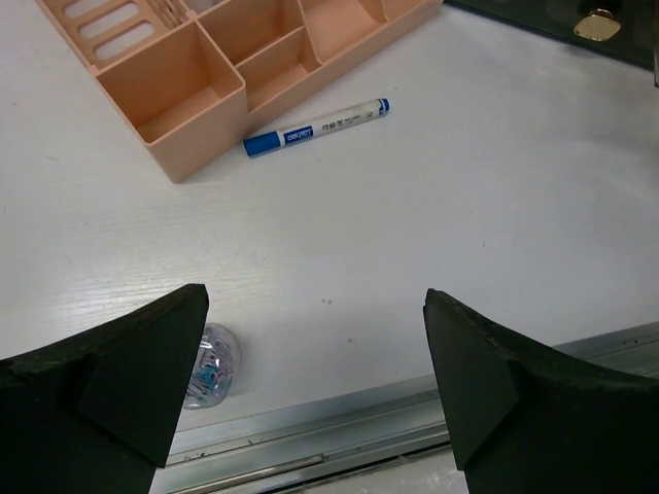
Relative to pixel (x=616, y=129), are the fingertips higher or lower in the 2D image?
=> lower
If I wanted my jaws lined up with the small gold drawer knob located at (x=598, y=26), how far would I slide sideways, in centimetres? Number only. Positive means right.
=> +27.1
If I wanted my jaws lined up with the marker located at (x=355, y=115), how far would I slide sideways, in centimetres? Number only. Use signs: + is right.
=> +2.8
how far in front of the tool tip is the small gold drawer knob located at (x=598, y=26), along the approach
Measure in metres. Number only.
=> 0.346
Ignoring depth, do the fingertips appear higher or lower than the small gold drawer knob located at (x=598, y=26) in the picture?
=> lower
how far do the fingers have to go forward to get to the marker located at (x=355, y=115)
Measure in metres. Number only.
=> 0.256
